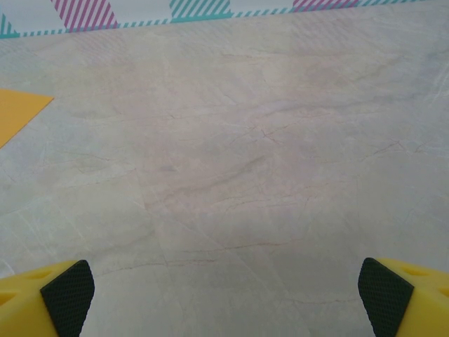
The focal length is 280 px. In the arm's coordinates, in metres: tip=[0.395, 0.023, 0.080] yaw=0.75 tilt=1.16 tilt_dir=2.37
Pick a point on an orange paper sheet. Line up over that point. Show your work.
Orange paper sheet: at (19, 107)
Where the gripper would land: (239, 320)
Error right in the picture ≈ -0.226 m
Error up in the picture ≈ 0.205 m
Picture right, in the arm's axes = (cos(yaw), sin(yaw)) = (cos(0.75), sin(0.75)) = (0.732, 0.682)
Picture up, in the arm's axes = (-sin(yaw), cos(yaw)) = (-0.682, 0.732)
Move = error right * picture right + error up * picture up = -0.226 * (0.732, 0.682) + 0.205 * (-0.682, 0.732) = (-0.305, -0.004) m
New position = tip + move = (0.395, 0.023) + (-0.305, -0.004) = (0.090, 0.019) m
Length of the move = sqrt((-0.305)^2 + (-0.004)^2) = 0.305 m
Lined up before the move (within 0.02 m)? 0.305 >= 0.02, so no
